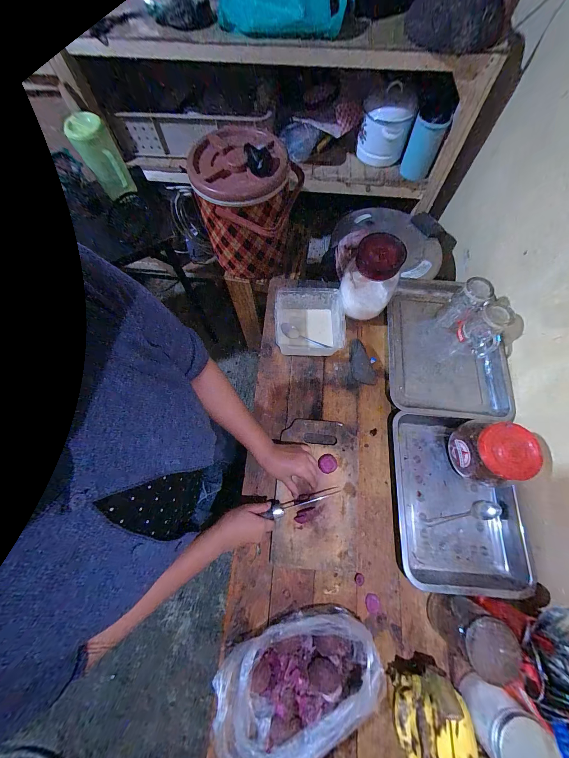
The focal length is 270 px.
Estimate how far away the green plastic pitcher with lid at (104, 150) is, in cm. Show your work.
Opposite edges: (74, 113), (128, 193)
Physical size across the view ~ 31.1 cm
Apparent size = sqrt((128 - 74)**2 + (193 - 113)**2) = 97 px
Depth = focal length * physical size / apparent size = 270 * 31.1 / 97 = 86.6 cm
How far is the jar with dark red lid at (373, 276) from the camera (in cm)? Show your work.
Opposite edges: (387, 233), (356, 320)
Physical size across the view ~ 22.8 cm
Apparent size = sqrt((387 - 356)**2 + (320 - 233)**2) = 92 px
Depth = focal length * physical size / apparent size = 270 * 22.8 / 92 = 66.9 cm
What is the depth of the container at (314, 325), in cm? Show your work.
Opposite edges: (274, 320), (345, 320)
Physical size across the view ~ 18.4 cm
Apparent size = 345 - 274 = 71 px
Depth = focal length * physical size / apparent size = 270 * 18.4 / 71 = 70.0 cm
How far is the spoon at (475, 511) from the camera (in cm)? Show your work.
Opposite edges: (426, 519), (502, 511)
Physical size across the view ~ 16.2 cm
Apparent size = sqrt((502 - 426)**2 + (519 - 511)**2) = 76 px
Depth = focal length * physical size / apparent size = 270 * 16.2 / 76 = 57.6 cm
